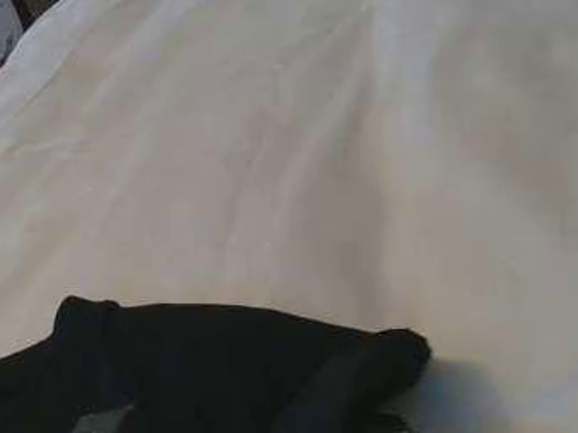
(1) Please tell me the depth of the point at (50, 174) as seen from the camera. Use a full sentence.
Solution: In this image, the depth of the point at (50, 174) is roughly 50.3 centimeters.
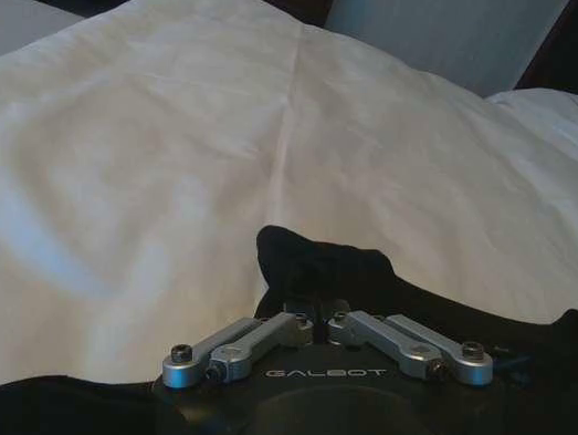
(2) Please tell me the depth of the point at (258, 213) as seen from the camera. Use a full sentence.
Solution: In this image, the depth of the point at (258, 213) is roughly 30.6 centimeters.
